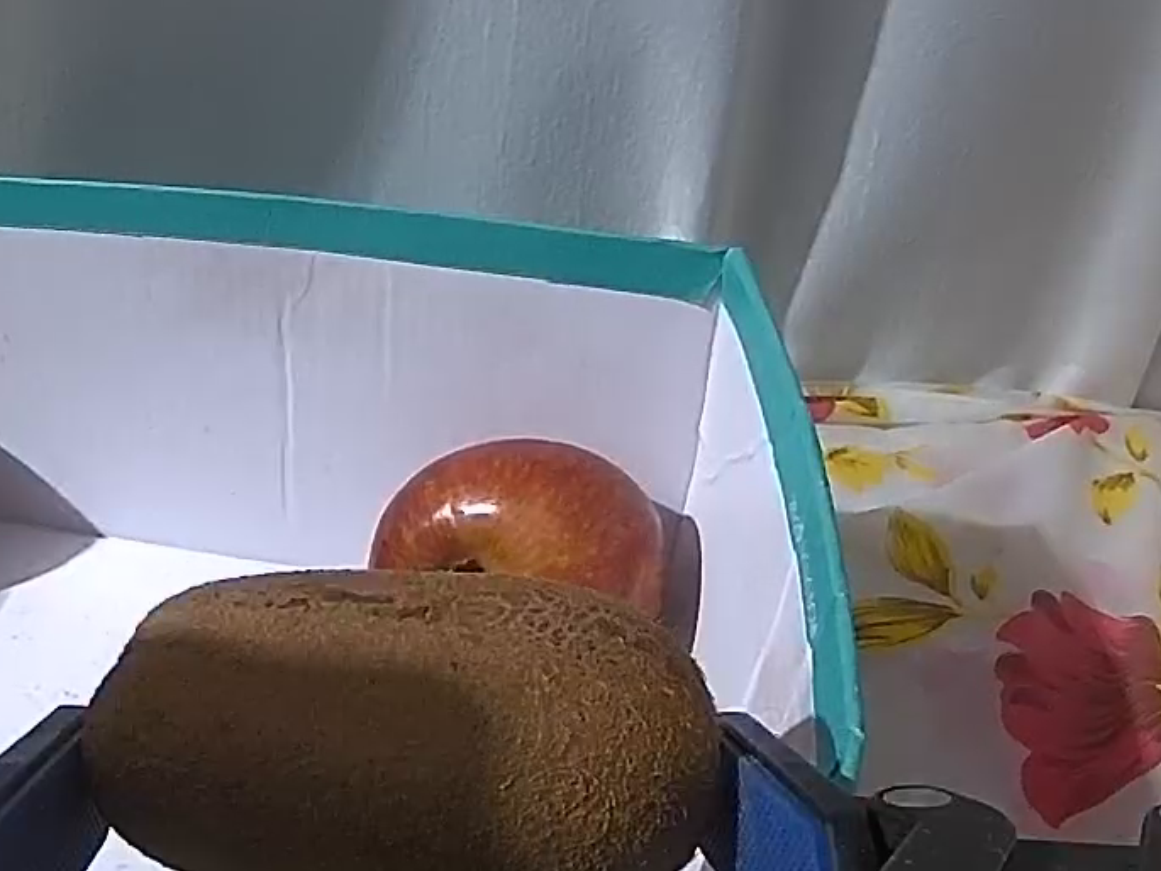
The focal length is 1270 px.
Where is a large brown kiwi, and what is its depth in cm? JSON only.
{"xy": [383, 744], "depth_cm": 11.6}
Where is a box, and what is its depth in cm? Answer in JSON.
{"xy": [148, 393], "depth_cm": 32.6}
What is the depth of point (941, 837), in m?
0.084
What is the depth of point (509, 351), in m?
0.298
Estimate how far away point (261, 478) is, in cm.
33.1
